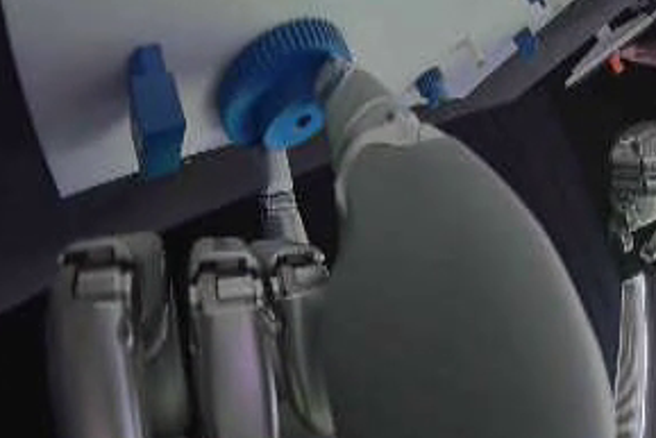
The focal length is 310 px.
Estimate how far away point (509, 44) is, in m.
0.270
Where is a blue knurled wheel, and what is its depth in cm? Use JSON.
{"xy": [268, 94], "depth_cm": 11.1}
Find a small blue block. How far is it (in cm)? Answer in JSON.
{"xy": [160, 123], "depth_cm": 7.0}
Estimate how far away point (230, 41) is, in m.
0.094
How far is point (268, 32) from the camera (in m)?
0.101
